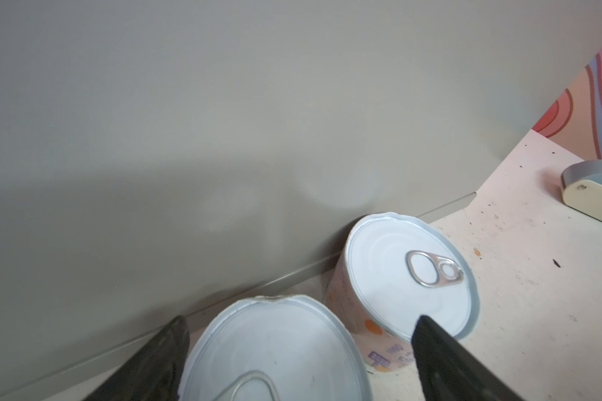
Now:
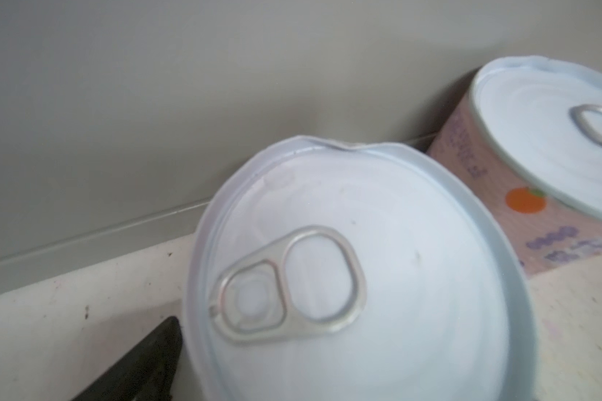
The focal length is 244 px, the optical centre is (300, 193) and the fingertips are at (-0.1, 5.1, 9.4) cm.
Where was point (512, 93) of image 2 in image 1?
[373, 242]
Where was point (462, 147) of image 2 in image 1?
[343, 282]
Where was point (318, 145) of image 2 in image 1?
[253, 300]
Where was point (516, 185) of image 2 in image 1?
[368, 317]
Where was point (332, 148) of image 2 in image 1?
[262, 301]
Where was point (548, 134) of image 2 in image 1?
[389, 277]
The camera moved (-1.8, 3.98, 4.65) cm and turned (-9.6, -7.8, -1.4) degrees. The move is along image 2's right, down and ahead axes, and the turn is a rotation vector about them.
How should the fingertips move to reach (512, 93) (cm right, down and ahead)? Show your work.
Same point in image 1: (373, 242)
Lens distortion: small, but non-square pixels can throw off triangulation
Depth ≈ 9.0 cm
Right of the camera ≈ 7.9 cm
Down from the camera ≈ -3.5 cm
From the fingertips = (right, down, depth) − fingertips = (7.9, -3.5, 9.0) − (-0.1, 5.1, 9.4) = (8.0, -8.6, -0.4) cm
Would closing now pinch that exact spot? no
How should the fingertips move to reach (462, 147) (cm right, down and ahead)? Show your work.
Same point in image 1: (343, 282)
Lens distortion: small, but non-square pixels can throw off triangulation
Depth ≈ 8.9 cm
Right of the camera = (x − centre x) × depth / focal length = (462 − 300) × 8.9 / 244 = 5.9 cm
Down from the camera = (y − centre y) × depth / focal length = (147 − 193) × 8.9 / 244 = -1.7 cm
From the fingertips = (right, down, depth) − fingertips = (5.9, -1.7, 8.9) − (-0.1, 5.1, 9.4) = (6.0, -6.8, -0.5) cm
Would closing now pinch that exact spot? no
